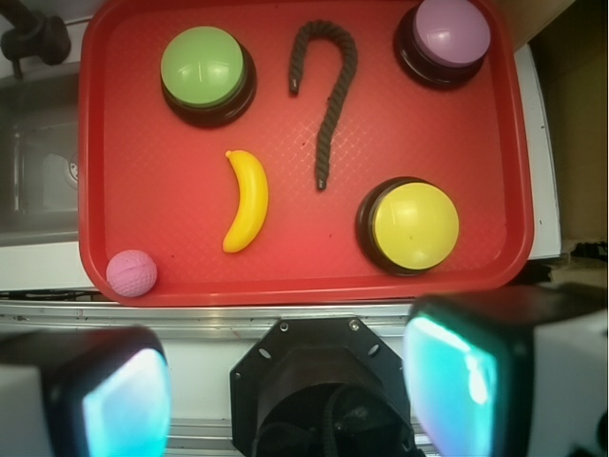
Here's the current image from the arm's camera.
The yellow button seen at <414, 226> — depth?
About 24.9 centimetres
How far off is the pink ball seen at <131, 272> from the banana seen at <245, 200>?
About 11.0 centimetres
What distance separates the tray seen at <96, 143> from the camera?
About 27.5 centimetres
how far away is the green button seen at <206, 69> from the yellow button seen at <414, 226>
About 21.0 centimetres
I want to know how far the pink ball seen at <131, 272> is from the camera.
About 25.2 centimetres
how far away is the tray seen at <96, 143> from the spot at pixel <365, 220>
About 24.9 centimetres
